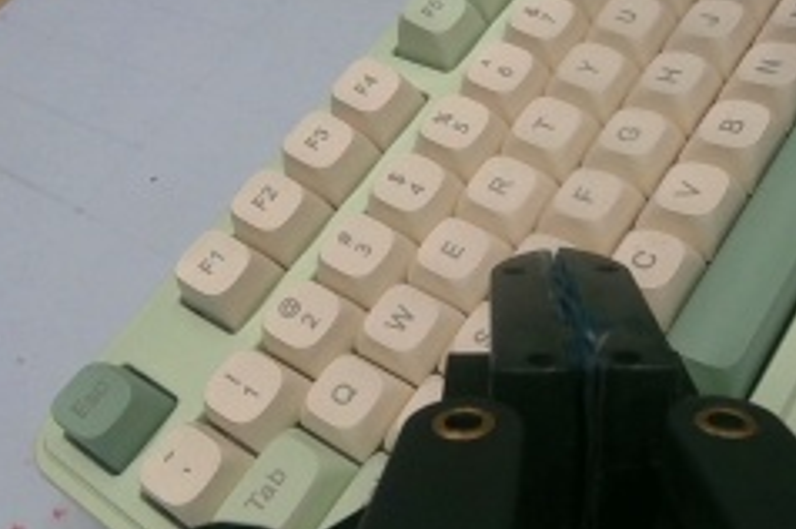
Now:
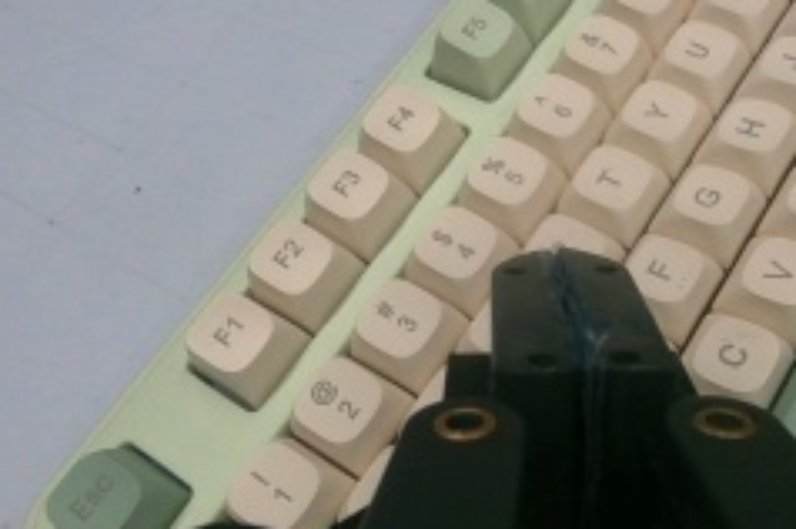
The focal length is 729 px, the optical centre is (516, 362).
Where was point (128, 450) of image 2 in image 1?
[125, 369]
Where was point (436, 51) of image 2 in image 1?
[400, 31]
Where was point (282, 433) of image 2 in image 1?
[256, 347]
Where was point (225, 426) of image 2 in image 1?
[208, 346]
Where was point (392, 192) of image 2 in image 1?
[357, 146]
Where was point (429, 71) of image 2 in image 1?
[396, 51]
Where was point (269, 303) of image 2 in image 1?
[247, 239]
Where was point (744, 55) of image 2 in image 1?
[668, 17]
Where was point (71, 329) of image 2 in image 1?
[91, 297]
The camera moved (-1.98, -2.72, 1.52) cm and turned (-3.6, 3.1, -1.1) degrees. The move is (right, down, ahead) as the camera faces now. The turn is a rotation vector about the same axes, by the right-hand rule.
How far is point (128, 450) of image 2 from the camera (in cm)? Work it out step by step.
In image 1: (125, 369)
Lens distortion: small
With the camera's turn undone = (125, 369) rotated by (3.6, -3.1, 1.1) degrees = (72, 314)
Shift in y = 314 − 450 = -136 px
Pixels from centre = 314 − 362 = -48 px
Depth = (focal length × move down − pixels from centre × move ahead) / shift = (729 × (-2.72) − (-48) × 1.52) / (-136) = (-1982.88 − (-72.96)) / (-136) = -1909.92 / (-136) = 14.0 cm
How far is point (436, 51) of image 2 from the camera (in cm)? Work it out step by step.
In image 1: (400, 31)
Lens distortion: small
With the camera's turn undone = (400, 31) rotated by (3.6, -3.1, 1.1) degrees = (362, -32)
Shift in y = -32 − 51 = -83 px
Pixels from centre = -32 − 362 = -394 px
Depth = (focal length × move down − pixels from centre × move ahead) / shift = (729 × (-2.72) − (-394) × 1.52) / (-83) = (-1982.88 − (-598.88)) / (-83) = -1384 / (-83) = 16.7 cm
